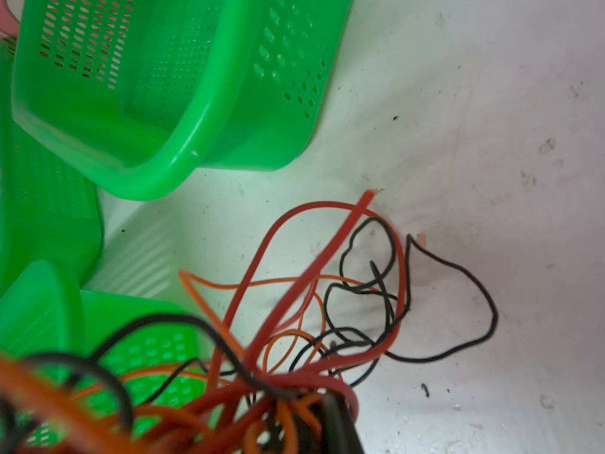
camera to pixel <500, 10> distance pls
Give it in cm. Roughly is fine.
13 centimetres.
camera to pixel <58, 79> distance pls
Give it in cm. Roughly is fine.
33 centimetres.
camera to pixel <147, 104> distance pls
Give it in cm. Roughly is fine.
33 centimetres.
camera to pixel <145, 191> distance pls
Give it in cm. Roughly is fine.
12 centimetres.
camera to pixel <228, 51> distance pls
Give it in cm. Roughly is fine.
10 centimetres.
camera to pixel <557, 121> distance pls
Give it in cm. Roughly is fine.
12 centimetres.
